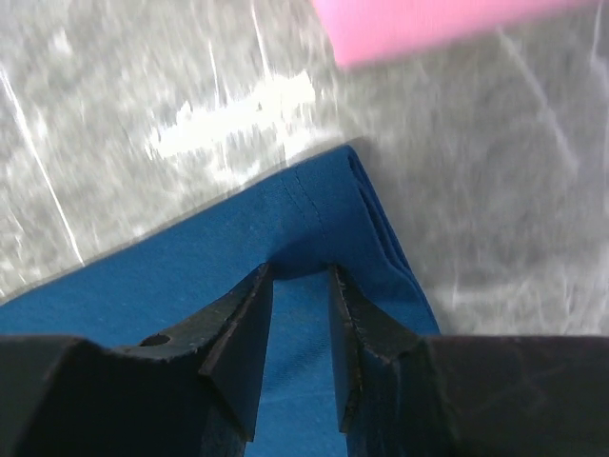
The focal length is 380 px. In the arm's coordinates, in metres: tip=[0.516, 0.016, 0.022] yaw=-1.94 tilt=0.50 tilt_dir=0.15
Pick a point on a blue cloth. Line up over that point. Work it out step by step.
Blue cloth: pixel (314, 216)
Going straight down, the gripper lands at: (300, 270)
Error right in the image ≈ 0.005 m
Error up in the image ≈ 0.025 m
Image right, in the arm's axes = (cos(yaw), sin(yaw)) = (cos(-1.94), sin(-1.94)) = (-0.361, -0.933)
Image up, in the arm's axes = (-sin(yaw), cos(yaw)) = (0.933, -0.361)
Move = error right * image right + error up * image up = 0.005 * (-0.361, -0.933) + 0.025 * (0.933, -0.361) = (0.022, -0.014) m
Goal = tip + move = (0.516, 0.016) + (0.022, -0.014) = (0.538, 0.002) m
Distance to move = sqrt(0.022^2 + (-0.014)^2) = 0.026 m
Already lined up (within 0.02 m)? 0.026 >= 0.02, so no
